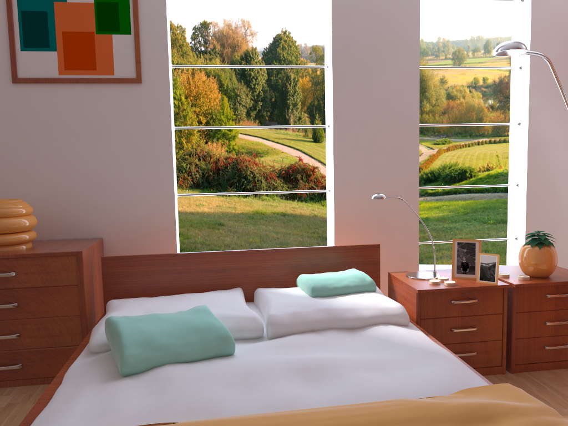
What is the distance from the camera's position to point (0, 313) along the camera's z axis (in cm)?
224

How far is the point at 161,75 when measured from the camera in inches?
103

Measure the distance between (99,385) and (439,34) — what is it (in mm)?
4389

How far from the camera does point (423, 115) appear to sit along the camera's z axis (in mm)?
4788

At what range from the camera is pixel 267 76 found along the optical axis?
4755mm

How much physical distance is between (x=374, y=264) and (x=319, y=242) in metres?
2.34

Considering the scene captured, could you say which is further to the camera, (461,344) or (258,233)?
(258,233)

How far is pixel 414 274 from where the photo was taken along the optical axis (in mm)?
2442

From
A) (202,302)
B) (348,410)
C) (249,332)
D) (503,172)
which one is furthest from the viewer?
(503,172)

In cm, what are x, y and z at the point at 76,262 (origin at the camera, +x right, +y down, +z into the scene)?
(-95, 23, 226)

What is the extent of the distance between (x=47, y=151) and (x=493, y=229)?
398cm

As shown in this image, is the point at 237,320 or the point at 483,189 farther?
the point at 483,189

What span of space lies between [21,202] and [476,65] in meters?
4.08

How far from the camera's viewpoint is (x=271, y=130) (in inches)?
189

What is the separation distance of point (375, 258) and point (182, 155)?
8.63 ft

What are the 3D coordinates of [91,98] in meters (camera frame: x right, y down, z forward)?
(-1.01, -0.60, 2.58)

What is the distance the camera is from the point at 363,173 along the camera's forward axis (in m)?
2.83

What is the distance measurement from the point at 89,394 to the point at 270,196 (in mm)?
3497

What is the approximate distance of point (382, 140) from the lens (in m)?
2.82

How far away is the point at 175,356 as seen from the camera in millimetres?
1678

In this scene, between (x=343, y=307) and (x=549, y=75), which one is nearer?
(x=343, y=307)

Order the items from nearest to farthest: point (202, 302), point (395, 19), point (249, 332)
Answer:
point (249, 332) < point (202, 302) < point (395, 19)

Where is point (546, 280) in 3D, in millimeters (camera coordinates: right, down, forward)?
(1225, 315, 2300)
